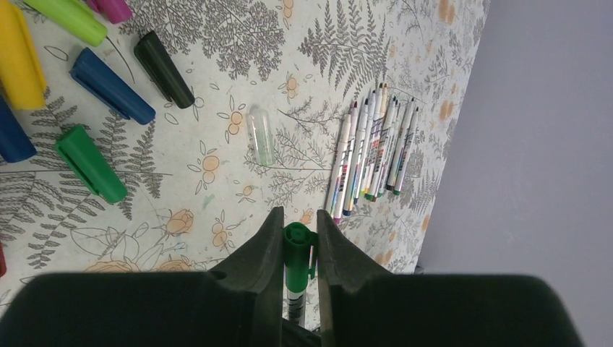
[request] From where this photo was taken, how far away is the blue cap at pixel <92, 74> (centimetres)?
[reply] 13.9 centimetres
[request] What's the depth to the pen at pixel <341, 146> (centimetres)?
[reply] 32.1 centimetres
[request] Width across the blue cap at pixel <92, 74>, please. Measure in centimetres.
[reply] 1.4 centimetres
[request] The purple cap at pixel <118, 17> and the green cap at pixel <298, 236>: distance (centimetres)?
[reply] 13.0 centimetres
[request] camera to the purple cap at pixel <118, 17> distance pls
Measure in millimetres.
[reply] 142 millimetres
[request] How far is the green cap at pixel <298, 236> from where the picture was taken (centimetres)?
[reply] 12.7 centimetres
